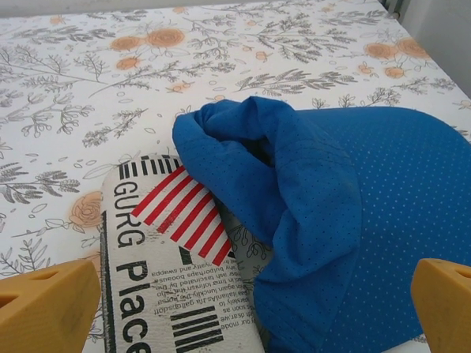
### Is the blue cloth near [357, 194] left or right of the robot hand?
right

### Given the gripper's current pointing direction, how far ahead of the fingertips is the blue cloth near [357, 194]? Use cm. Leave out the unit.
5.6

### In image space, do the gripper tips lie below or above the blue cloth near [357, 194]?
below

